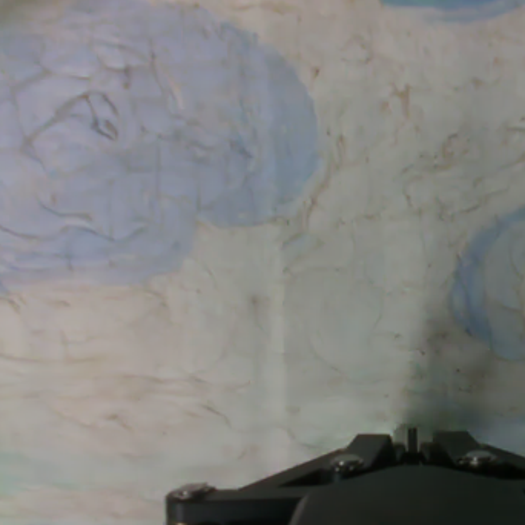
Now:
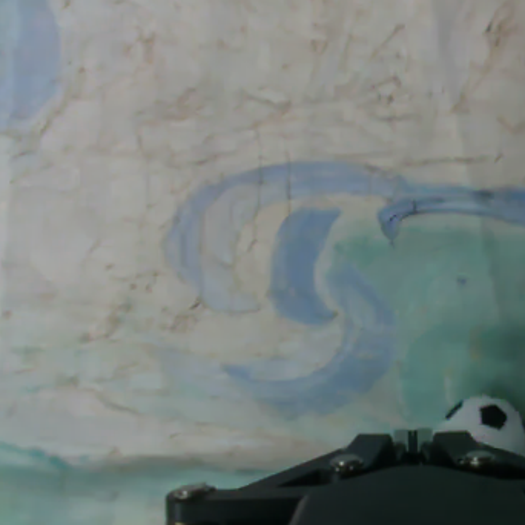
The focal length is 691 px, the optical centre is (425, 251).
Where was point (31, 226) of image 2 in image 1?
[311, 311]
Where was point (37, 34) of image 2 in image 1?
[288, 110]
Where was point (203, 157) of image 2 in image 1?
[474, 202]
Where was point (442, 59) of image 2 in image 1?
out of view
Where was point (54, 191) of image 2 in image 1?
[329, 269]
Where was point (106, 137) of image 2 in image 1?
[374, 202]
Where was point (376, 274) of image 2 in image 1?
out of view
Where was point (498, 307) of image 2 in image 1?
out of view
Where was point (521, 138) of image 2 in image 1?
out of view
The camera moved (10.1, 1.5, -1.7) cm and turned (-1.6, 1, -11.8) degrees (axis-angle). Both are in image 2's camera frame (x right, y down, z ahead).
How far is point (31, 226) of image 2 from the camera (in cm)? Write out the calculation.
In image 1: (311, 311)
Lens distortion: small
Corrected for the turn = (311, 311) rotated by (1.6, -1, 11.8) degrees = (291, 266)
Disparity in x = 291 − 31 = 260 px
Pixels from centre = 291 − 425 = -134 px
Depth = (focal length × move right − pixels from centre × move ahead) / disparity = (691 × 10.1 − (-134) × (-1.7)) / 260 = (6979.1 − 227.8) / 260 = 6751.3 / 260 = 26.0 cm
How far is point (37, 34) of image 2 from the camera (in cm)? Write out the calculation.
In image 1: (288, 110)
Lens distortion: small
Corrected for the turn = (288, 110) rotated by (1.6, -1, 11.8) degrees = (309, 63)
Disparity in x = 309 − 37 = 272 px
Pixels from centre = 309 − 425 = -116 px
Depth = (focal length × move right − pixels from centre × move ahead) / disparity = (691 × 10.1 − (-116) × (-1.7)) / 272 = (6979.1 − 197.2) / 272 = 6781.9 / 272 = 24.9 cm
